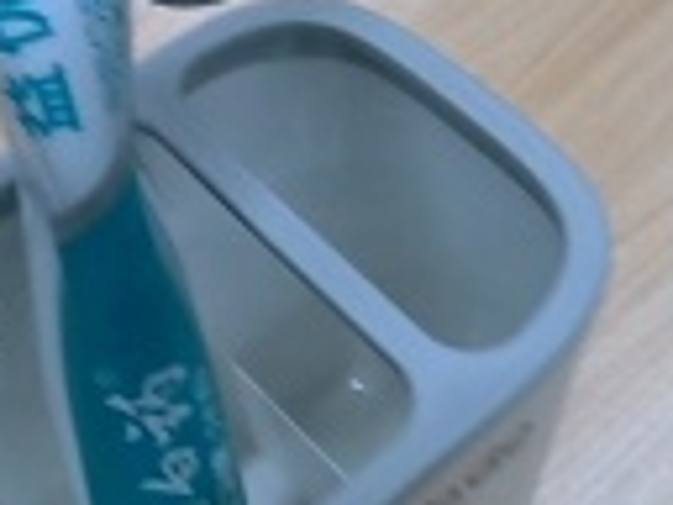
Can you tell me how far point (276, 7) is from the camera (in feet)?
0.592

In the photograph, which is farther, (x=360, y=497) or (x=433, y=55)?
(x=433, y=55)

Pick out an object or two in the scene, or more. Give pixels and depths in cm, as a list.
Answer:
- grey holder [486,449]: 14.8 cm

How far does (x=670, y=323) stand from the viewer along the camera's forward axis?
27.4 cm

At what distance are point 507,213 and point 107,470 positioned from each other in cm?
6.8

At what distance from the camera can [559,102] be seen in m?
0.314

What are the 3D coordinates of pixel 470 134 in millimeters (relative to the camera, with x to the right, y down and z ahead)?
(19, -17, 168)

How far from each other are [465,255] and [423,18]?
166 mm

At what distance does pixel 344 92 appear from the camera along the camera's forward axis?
18.2cm

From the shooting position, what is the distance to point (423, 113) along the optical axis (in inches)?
6.82

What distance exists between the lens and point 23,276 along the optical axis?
177 millimetres

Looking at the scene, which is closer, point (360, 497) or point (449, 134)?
point (360, 497)

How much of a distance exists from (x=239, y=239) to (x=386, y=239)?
0.033 meters

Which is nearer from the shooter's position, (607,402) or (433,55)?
(433,55)

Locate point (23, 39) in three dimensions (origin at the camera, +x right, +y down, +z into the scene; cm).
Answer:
(-3.3, -2.2, 12.0)

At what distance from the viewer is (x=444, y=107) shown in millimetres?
170

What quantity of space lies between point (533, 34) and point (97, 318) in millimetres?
218

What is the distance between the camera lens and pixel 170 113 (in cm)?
17.0
